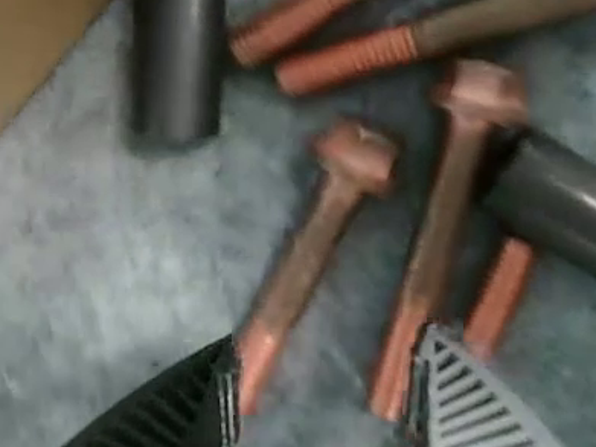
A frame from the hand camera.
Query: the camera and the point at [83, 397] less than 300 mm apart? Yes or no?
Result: Yes
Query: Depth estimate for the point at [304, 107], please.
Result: Roughly 141 mm from the viewpoint.
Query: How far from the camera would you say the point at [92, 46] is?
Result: It's roughly 146 mm from the lens.
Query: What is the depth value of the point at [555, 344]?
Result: The point at [555, 344] sits about 141 mm away.
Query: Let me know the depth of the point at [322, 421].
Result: That's 154 mm.
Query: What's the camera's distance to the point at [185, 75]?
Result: Looks like 130 mm.
